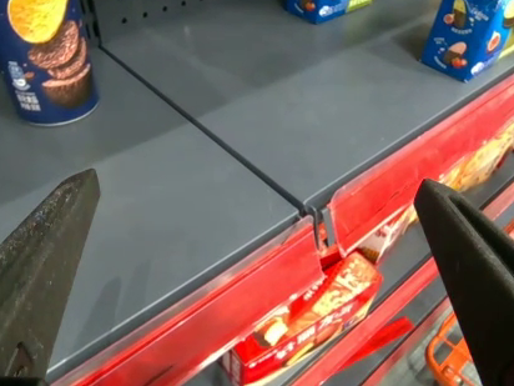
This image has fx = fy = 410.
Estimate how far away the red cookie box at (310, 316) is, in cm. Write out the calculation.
Physical size ~ 27.0 cm
Endpoints: (228, 373), (377, 272)
Size in the image = sqrt((377 - 228)**2 + (373 - 272)**2) = 180 px
Depth = focal length * physical size / size in the image = 410 * 27.0 / 180 = 61.5 cm
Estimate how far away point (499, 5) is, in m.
0.32
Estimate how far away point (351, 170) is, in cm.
26.9
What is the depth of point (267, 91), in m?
0.32
